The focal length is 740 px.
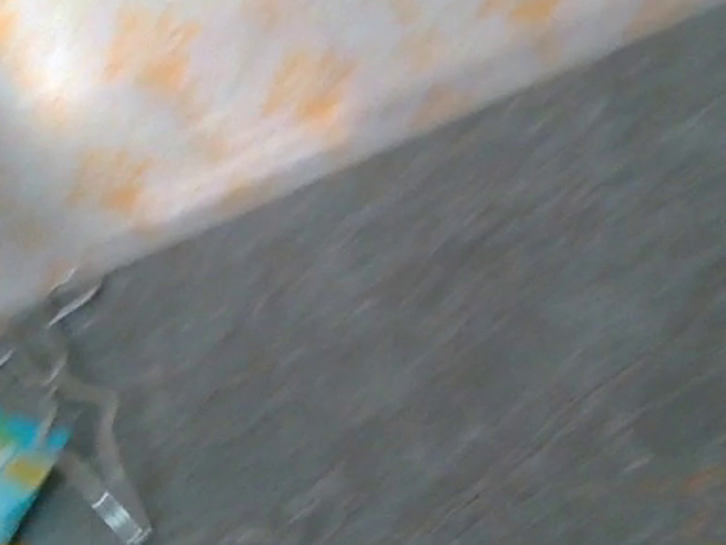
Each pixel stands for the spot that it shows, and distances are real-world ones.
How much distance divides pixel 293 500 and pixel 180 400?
0.317ft

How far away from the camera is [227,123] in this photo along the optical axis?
46.8 cm

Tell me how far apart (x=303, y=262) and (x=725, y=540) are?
24.7 centimetres

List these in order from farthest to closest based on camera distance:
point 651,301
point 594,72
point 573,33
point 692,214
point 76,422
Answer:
point 573,33 → point 594,72 → point 76,422 → point 692,214 → point 651,301

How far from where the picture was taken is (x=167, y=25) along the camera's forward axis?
0.424 metres

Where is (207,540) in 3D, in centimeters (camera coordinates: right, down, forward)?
(-6.6, 11.3, 30.6)

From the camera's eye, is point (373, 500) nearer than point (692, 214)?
Yes

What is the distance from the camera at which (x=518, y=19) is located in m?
0.452

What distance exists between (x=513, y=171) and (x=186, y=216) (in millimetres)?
221

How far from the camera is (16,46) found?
41.9cm

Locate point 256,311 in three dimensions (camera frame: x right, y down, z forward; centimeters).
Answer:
(-5.7, 2.1, 39.4)

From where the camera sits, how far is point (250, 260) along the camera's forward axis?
42.7 centimetres

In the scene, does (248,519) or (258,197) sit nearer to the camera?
(248,519)

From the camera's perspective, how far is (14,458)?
364mm

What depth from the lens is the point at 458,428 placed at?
0.974ft

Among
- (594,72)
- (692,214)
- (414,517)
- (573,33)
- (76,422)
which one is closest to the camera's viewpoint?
(414,517)

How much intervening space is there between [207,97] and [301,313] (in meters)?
0.161

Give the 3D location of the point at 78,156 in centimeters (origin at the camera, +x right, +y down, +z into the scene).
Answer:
(-17.9, -7.3, 46.6)

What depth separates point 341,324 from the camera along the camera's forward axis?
363 mm

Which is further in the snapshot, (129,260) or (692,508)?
(129,260)

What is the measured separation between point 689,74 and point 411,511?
0.891 ft

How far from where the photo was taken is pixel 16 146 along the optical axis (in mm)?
456

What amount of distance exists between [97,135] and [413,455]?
29.3 centimetres
